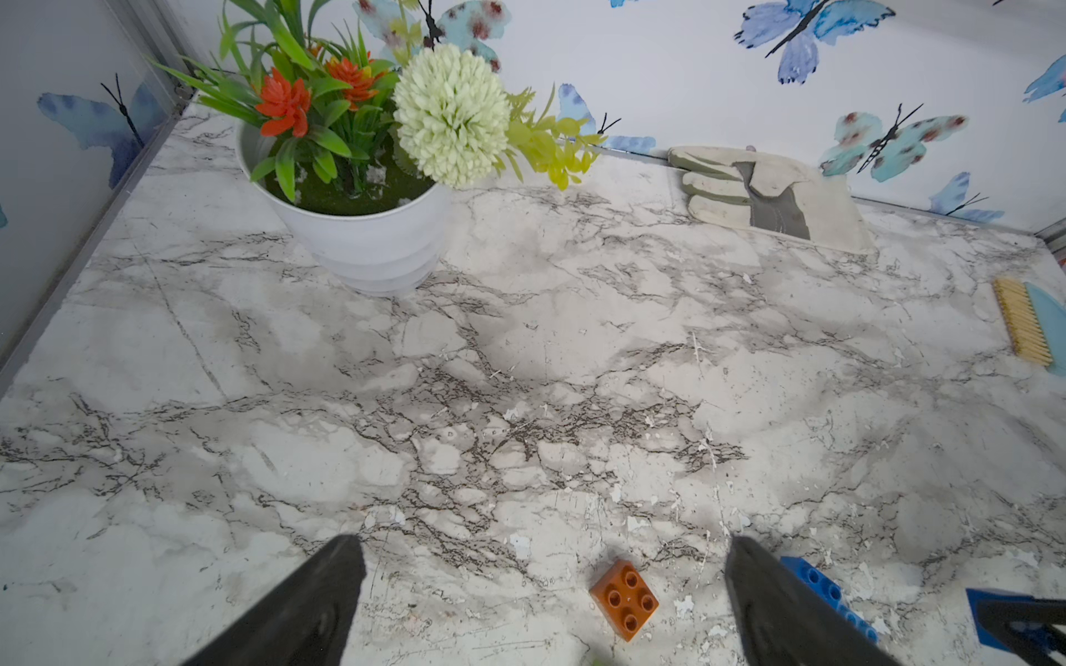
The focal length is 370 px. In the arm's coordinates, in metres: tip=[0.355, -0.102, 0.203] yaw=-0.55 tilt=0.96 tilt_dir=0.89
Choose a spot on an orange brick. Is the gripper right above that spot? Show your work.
Orange brick: at (625, 599)
Where the gripper would land: (486, 549)
Offset right in the picture ~ 0.090 m
Offset up in the picture ~ -0.027 m
Picture right, in the arm's axes = (cos(yaw), sin(yaw)) = (cos(-0.55), sin(-0.55)) = (0.853, -0.523)
Picture up, in the arm's axes = (-sin(yaw), cos(yaw)) = (0.523, 0.853)
Move = offset right * picture right + offset up * picture up = 0.090 * (0.853, -0.523) + (-0.027) * (0.523, 0.853) = (0.063, -0.070) m
Target = tip + move = (0.355, -0.102) + (0.063, -0.070) = (0.418, -0.172) m
Length of the move = sqrt(0.063**2 + (-0.070)**2) = 0.094 m
Lined up (within 0.02 m)? 0.094 >= 0.02, so no
